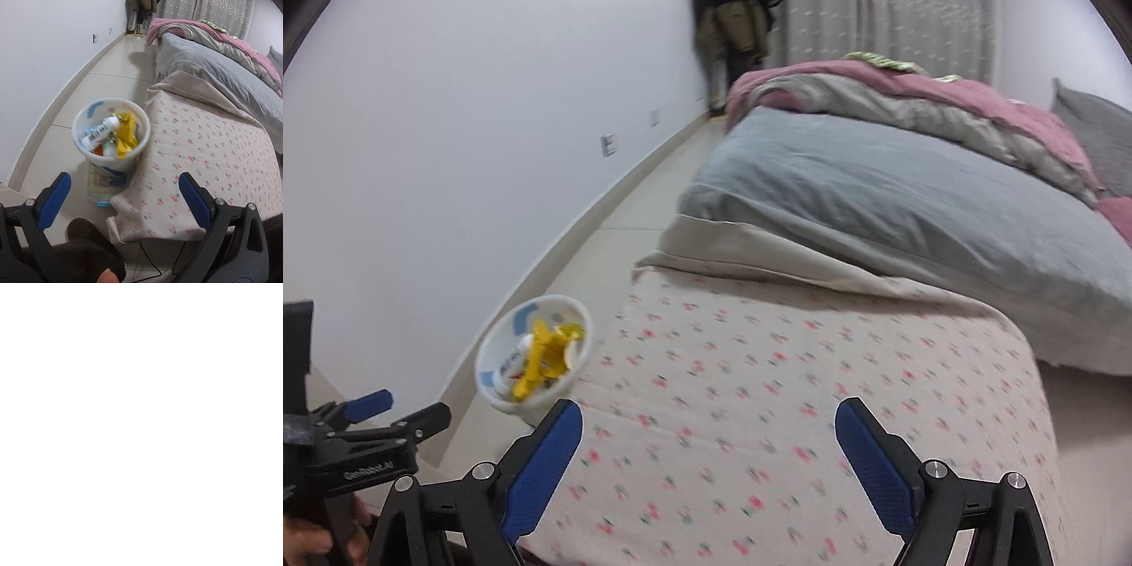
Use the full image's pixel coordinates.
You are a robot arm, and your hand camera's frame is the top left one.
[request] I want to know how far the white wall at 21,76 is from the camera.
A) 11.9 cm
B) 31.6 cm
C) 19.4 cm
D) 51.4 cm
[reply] B
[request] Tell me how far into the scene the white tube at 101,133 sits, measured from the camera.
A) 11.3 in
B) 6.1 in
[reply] A
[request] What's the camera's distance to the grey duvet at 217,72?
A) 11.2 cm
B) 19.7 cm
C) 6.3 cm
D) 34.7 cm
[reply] D
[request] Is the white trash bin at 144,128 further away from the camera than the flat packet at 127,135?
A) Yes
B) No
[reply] A
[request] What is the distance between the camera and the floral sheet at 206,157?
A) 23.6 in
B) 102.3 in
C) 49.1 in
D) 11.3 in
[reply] D
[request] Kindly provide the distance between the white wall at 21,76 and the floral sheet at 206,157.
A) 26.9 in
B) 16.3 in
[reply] A
